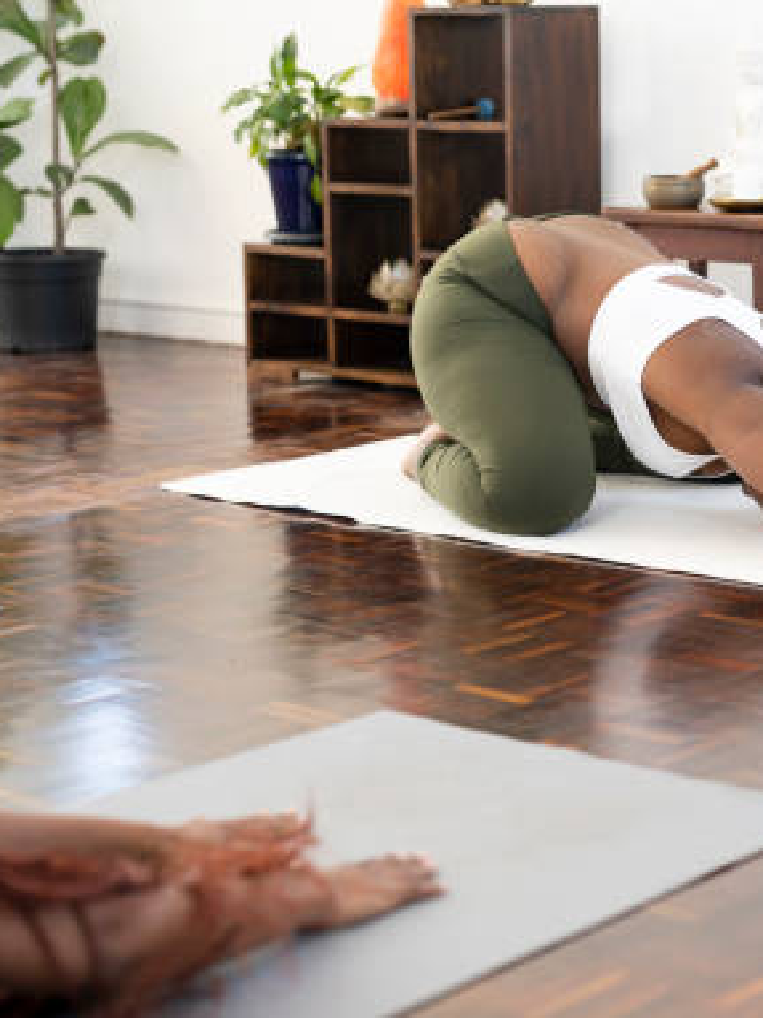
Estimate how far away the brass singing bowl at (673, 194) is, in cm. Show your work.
Edges: (642, 191), (704, 191)
Physical size ≈ 17.5 cm
Size in pixels = 704 − 642 = 62 px
Focal length ≈ 1990 px
Distance from the camera = focal length × physical size ÷ size in pixels = 1990 × 17.5 ÷ 62 = 561.7 cm
